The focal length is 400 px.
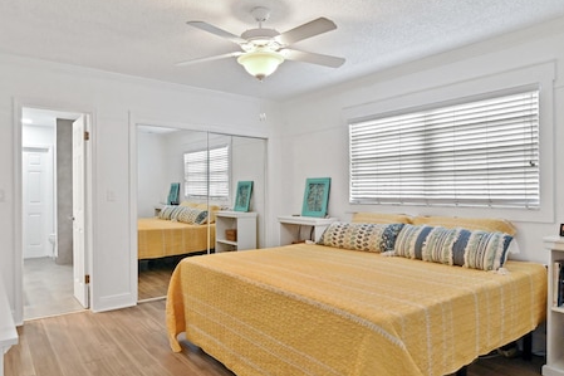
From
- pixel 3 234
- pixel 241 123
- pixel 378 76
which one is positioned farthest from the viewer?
pixel 241 123

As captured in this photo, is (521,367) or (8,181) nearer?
(521,367)

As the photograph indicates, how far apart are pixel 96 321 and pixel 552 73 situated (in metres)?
4.28

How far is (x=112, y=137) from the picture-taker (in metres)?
3.97

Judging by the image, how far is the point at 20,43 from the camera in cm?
317

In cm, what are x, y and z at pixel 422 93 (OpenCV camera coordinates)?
(132, -88, 386)

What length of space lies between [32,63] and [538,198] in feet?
14.5

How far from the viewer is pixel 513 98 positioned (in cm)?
330

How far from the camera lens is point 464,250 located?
2.95 meters

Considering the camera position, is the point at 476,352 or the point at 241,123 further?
the point at 241,123

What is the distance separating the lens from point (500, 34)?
327 centimetres

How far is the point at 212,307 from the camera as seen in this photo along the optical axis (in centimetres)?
268

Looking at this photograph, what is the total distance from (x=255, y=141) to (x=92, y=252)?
2.43 m

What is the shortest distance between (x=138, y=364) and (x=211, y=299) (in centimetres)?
69

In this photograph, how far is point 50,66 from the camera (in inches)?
143

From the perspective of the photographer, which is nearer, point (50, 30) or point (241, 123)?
point (50, 30)

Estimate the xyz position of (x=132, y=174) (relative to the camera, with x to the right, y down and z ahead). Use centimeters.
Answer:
(-157, -14, 408)

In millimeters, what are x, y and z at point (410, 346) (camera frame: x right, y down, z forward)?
(571, 711, 1765)

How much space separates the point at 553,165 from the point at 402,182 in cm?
130

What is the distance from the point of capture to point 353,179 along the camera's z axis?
4.53m

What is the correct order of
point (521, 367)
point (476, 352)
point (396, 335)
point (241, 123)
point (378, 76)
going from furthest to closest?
1. point (241, 123)
2. point (378, 76)
3. point (521, 367)
4. point (476, 352)
5. point (396, 335)

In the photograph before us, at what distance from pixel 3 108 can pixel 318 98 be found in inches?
130

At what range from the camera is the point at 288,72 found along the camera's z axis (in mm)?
4094
